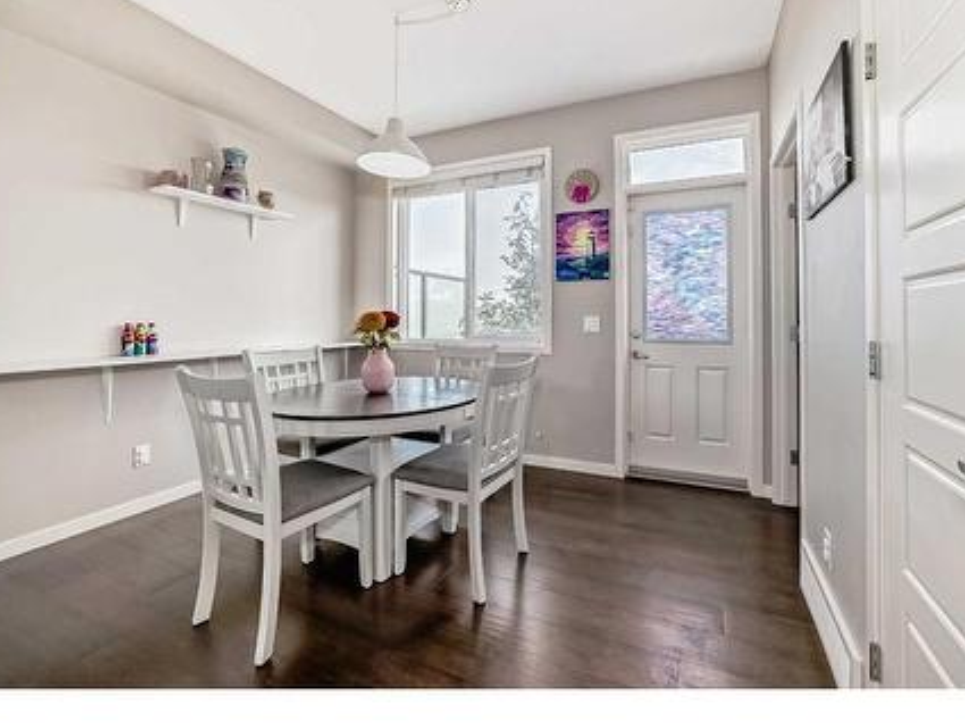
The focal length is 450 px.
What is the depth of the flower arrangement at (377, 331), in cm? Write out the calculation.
Edges: (354, 329), (399, 329)
True span: about 22.8 cm
Span in the image = 399 - 354 = 45 px
Depth = focal length * true span / span in the image = 450 * 22.8 / 45 = 228.0 cm
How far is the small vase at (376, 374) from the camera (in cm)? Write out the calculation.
Edges: (378, 347), (378, 395)
True span: about 23.6 cm
Span in the image = 395 - 347 = 48 px
Depth = focal length * true span / span in the image = 450 * 23.6 / 48 = 221.2 cm
